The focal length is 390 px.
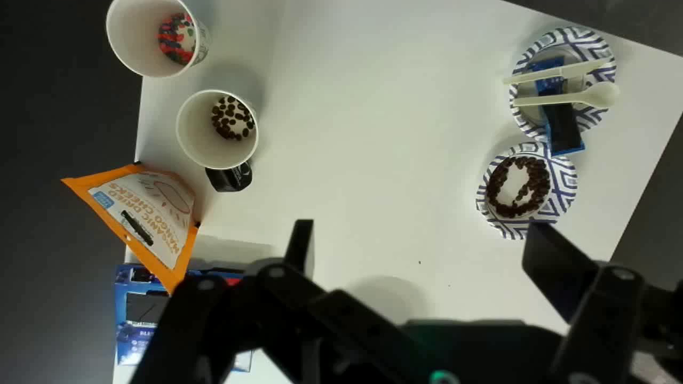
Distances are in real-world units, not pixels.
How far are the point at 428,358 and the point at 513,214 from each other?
1.951 feet

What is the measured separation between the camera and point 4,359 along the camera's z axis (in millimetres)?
627

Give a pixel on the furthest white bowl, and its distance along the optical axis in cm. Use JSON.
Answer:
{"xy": [563, 184], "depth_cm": 58.1}

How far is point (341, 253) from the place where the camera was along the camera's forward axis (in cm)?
61.1

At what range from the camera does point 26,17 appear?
477mm

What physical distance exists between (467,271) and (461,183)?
0.154m

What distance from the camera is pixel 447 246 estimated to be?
623mm

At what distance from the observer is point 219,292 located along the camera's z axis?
0.342 ft

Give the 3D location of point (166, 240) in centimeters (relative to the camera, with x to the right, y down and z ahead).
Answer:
(-19.6, 5.2, 43.3)

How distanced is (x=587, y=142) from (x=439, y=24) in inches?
11.36

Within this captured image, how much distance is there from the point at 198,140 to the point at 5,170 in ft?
0.973

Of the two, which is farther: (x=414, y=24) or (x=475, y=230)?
(x=475, y=230)

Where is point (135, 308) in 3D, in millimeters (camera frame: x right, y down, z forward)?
(-298, 165, 560)

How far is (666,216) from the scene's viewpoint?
64.4 centimetres

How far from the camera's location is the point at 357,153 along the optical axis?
56.2cm

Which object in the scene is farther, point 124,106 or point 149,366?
point 124,106

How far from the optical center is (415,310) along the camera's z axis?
65.6cm

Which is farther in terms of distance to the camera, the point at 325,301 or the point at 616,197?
the point at 616,197
